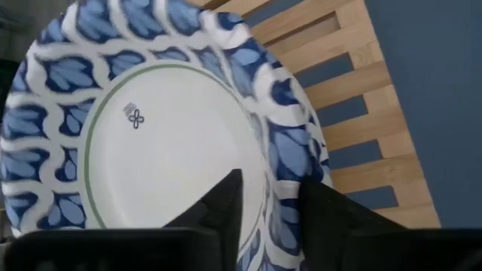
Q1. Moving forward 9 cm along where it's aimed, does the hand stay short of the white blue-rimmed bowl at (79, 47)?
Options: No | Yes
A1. No

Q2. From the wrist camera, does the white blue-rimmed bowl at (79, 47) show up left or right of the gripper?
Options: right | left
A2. left

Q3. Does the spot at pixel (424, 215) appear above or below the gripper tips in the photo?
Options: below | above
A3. below

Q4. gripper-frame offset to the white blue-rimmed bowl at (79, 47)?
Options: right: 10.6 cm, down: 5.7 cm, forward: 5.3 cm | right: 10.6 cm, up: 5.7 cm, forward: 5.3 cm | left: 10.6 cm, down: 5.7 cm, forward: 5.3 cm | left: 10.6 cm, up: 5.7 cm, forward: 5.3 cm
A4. left: 10.6 cm, up: 5.7 cm, forward: 5.3 cm

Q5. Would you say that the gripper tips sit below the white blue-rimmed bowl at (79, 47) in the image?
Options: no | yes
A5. yes

